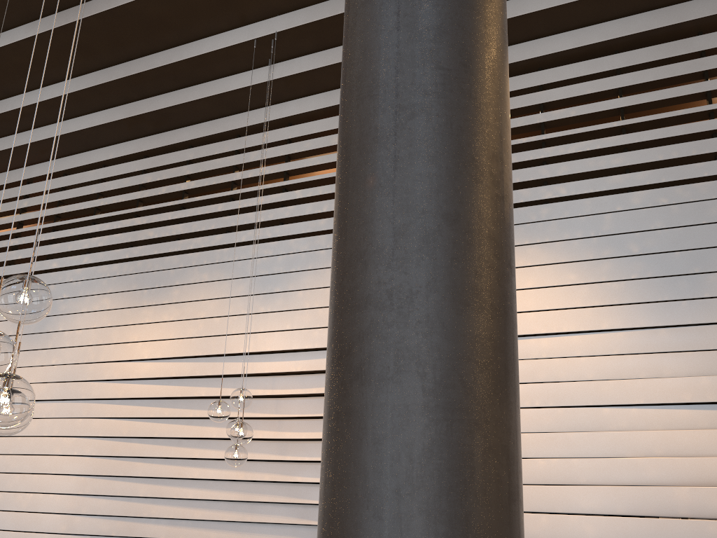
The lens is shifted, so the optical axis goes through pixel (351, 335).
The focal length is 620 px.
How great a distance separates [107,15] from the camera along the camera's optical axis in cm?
554

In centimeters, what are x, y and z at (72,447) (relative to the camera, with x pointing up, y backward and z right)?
(-108, -596, -269)

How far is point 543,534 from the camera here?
3.90 meters

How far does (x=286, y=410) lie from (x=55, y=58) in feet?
13.8

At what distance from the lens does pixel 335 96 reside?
580 centimetres

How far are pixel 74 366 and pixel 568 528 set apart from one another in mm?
4826

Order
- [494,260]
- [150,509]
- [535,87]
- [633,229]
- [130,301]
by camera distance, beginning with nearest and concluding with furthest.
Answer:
[494,260], [633,229], [535,87], [150,509], [130,301]

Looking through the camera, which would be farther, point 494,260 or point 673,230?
point 673,230

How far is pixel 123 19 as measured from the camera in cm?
559

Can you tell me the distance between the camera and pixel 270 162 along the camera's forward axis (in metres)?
6.14

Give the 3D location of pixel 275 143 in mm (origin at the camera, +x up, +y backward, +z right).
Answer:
(1904, -6128, -752)

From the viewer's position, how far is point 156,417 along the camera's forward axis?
5774mm

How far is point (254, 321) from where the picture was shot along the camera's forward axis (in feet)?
18.0

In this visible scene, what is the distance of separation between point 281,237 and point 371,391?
4783 mm

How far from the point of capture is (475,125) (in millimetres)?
1180

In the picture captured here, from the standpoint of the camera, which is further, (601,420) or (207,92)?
(207,92)

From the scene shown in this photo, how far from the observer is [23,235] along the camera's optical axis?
7213 millimetres

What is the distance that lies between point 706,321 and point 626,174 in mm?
1243

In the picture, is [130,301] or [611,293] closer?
[611,293]

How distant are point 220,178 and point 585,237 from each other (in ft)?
11.6

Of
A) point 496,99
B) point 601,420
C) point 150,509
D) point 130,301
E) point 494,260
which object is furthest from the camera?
point 130,301

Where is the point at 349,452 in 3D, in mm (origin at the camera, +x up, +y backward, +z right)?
(-199, -1050, -3)

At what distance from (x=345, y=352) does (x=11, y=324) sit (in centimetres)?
667
